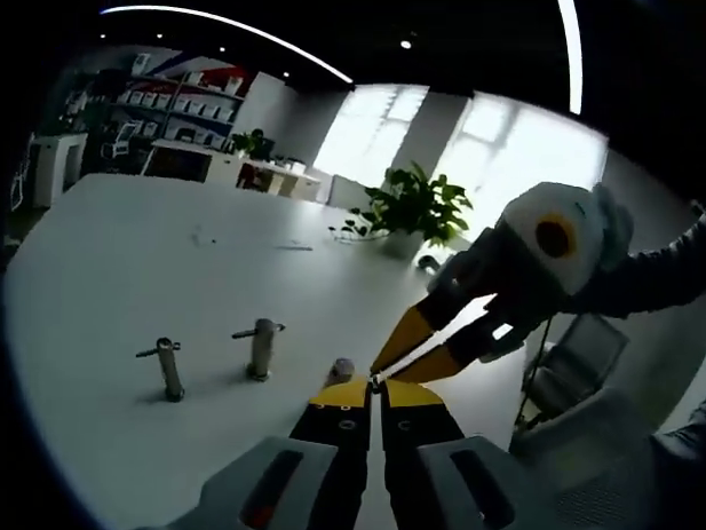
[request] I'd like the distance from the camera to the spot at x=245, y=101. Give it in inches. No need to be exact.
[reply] Around 146 in
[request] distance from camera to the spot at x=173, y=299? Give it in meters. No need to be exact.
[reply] Around 0.25 m
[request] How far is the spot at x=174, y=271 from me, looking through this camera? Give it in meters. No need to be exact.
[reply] Around 0.29 m
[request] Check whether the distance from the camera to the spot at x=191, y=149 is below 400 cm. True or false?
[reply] True
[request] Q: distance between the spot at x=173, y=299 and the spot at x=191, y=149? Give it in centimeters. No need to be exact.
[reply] Around 294 cm
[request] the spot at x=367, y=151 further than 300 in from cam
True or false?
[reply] False
